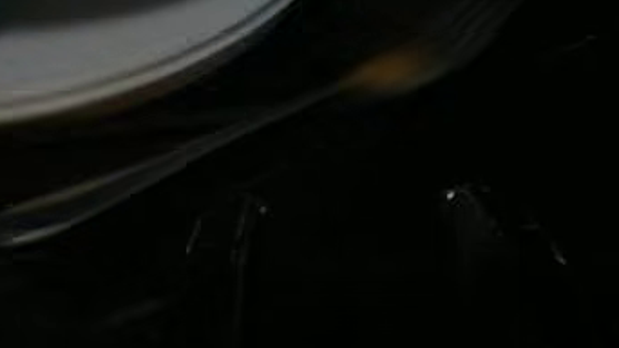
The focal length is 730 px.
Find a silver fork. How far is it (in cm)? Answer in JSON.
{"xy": [457, 37], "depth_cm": 25.9}
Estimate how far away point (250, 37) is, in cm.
25.3
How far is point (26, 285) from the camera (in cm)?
17.9
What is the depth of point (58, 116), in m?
0.231
